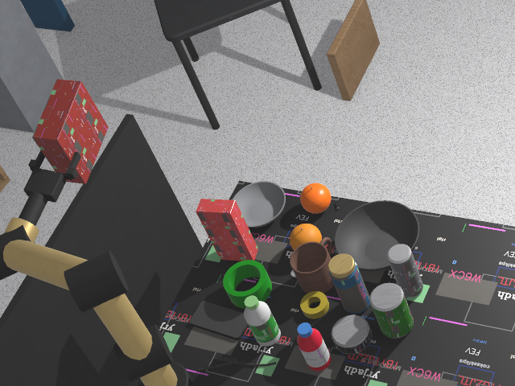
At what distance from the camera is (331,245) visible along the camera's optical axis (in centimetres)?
320.0

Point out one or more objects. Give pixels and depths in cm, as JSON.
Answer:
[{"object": "can", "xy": [352, 334], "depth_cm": 302.3}]

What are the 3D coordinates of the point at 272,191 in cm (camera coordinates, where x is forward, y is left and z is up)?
(339.0, -3.6, 0.3)

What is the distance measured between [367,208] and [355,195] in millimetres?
1262

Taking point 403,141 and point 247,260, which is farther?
point 403,141

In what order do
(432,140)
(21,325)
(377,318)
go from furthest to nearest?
(432,140)
(21,325)
(377,318)

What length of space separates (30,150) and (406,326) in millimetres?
2415

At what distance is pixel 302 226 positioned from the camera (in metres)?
3.219

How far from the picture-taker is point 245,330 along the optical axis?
124.40 inches

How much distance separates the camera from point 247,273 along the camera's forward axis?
3.244 metres

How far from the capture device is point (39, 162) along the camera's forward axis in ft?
10.611

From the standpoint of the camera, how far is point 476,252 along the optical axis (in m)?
3.112

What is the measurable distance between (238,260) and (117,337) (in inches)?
19.45

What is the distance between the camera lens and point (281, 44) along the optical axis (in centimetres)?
505.4

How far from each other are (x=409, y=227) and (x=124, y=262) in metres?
0.764

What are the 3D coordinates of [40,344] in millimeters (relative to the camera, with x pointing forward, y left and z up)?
(3261, 506, -354)

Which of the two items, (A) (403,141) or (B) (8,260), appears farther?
(A) (403,141)

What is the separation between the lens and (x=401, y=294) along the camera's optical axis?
2.960 meters
